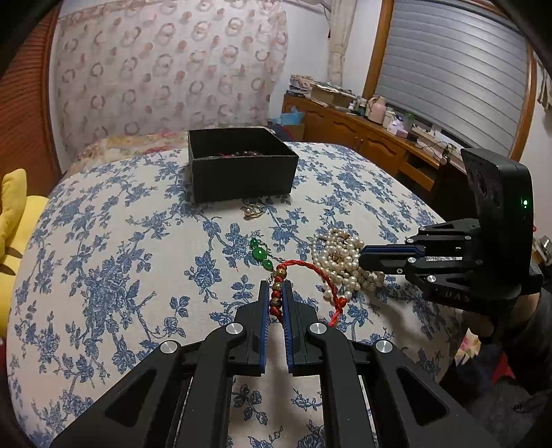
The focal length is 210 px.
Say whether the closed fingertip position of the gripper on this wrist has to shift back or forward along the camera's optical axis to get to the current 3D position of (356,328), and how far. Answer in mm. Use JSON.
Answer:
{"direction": "forward", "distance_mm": 24}

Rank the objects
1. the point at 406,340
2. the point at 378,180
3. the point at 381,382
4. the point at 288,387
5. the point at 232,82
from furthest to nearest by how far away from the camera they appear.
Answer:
1. the point at 232,82
2. the point at 378,180
3. the point at 406,340
4. the point at 288,387
5. the point at 381,382

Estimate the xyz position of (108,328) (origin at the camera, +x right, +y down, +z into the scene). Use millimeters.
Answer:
(-129, 72, 113)

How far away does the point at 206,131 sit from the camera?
290mm

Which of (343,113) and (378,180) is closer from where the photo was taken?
(378,180)

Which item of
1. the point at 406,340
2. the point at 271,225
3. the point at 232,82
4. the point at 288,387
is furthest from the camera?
the point at 232,82

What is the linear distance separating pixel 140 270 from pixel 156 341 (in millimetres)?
69

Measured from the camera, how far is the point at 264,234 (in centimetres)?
22.0

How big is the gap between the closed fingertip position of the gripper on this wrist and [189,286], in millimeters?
76

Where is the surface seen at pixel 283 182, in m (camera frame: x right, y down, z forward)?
(0.010, -0.066, 0.266)

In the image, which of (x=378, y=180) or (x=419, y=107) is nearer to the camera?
(x=378, y=180)

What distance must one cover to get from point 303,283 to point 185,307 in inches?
4.01

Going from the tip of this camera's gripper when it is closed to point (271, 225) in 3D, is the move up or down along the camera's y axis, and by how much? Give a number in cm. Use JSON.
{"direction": "up", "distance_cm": 4.5}

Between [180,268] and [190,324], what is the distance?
5.3 centimetres

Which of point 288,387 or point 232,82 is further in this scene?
point 232,82

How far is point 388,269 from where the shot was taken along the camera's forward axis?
15.6cm

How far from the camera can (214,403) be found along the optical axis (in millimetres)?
44

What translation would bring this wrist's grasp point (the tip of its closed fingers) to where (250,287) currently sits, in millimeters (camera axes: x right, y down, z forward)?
(-20, 9, 40)

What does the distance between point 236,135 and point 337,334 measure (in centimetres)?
32.4

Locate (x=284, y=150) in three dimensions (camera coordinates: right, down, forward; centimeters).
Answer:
(1.1, -11.6, 27.7)

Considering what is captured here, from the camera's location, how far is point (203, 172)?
0.212 metres

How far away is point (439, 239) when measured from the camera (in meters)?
0.153

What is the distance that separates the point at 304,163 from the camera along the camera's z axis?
1.225 ft

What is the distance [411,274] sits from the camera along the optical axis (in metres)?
0.140

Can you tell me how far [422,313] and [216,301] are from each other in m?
0.200

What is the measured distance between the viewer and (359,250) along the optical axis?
0.218 m

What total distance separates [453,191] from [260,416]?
0.887 m
